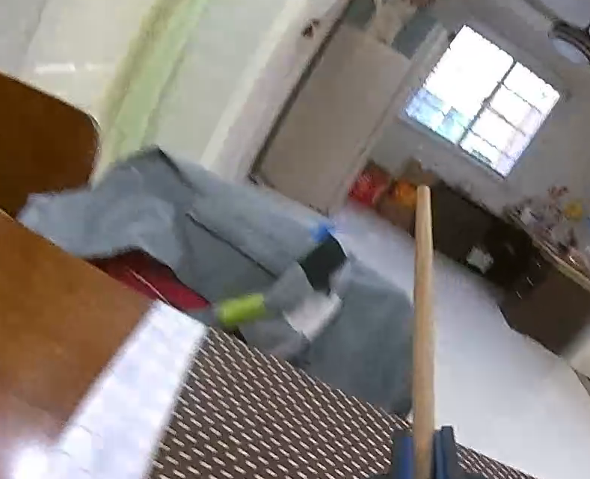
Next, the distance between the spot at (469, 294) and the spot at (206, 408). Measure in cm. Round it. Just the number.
353

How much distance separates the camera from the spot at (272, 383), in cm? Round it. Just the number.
40

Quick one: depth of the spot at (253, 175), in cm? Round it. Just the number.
359

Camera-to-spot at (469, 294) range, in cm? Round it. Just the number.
352

